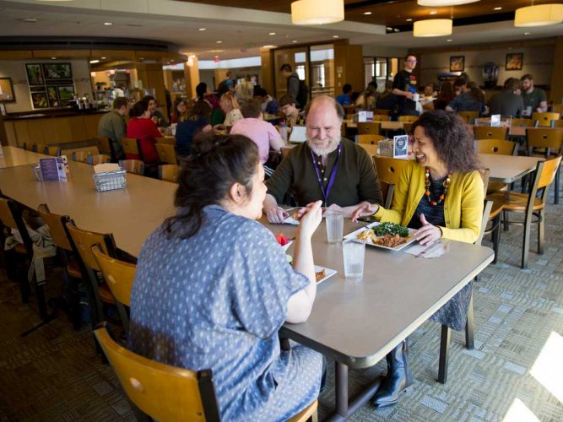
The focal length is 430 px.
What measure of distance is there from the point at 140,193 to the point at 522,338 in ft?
8.13

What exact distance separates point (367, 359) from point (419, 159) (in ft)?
4.27

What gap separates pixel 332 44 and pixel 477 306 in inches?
424

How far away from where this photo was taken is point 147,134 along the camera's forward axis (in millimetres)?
5431

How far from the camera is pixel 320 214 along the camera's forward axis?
1.41 metres

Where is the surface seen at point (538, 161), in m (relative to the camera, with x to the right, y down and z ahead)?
(1.87, -0.36, 3.13)

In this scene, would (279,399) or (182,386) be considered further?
(279,399)

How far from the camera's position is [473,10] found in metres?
8.86

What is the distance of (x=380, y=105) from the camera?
7.98 metres

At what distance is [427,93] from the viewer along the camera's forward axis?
966 centimetres

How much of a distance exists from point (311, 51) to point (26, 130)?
770cm

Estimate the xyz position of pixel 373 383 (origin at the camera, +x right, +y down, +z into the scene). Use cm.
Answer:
(41, 78, 194)

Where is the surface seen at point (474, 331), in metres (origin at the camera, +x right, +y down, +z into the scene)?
(1.11, 0.69, 2.46)

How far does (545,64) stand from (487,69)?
172 centimetres

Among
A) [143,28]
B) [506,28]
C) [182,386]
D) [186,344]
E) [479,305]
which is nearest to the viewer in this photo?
[182,386]

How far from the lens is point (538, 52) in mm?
13701

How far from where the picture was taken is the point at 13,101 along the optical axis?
1096cm

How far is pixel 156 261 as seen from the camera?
1.10 metres

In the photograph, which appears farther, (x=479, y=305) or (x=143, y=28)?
(x=143, y=28)

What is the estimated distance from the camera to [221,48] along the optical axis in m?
13.2

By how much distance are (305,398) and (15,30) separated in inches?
368

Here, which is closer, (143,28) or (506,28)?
(143,28)

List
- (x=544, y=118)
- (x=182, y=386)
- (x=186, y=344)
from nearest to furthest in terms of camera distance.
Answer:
(x=182, y=386), (x=186, y=344), (x=544, y=118)
